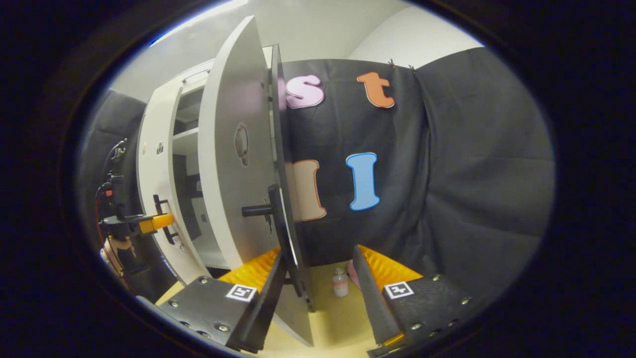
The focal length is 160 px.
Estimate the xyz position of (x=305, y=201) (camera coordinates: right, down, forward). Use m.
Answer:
(-0.056, 0.084, 0.649)

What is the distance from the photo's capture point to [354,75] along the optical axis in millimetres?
636

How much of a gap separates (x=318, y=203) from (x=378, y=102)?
62.0cm

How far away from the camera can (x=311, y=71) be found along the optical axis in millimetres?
609

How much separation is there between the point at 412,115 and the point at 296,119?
1.934ft

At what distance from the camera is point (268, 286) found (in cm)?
7.3

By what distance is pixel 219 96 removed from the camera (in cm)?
8.3

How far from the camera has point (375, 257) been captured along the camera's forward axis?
0.11 m

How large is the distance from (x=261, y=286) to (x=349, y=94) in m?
0.81

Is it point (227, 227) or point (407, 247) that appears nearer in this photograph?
point (227, 227)

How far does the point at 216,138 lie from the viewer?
3.39 inches

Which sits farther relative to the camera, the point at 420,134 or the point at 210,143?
the point at 420,134

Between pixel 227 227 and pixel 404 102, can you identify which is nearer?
pixel 227 227

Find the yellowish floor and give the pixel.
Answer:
(338, 323)

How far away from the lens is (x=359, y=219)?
0.69m

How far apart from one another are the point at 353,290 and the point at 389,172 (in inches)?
24.00

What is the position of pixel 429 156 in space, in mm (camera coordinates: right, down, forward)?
(565, -154, 674)

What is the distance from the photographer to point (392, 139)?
2.218 ft

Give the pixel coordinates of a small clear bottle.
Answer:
[340, 283]
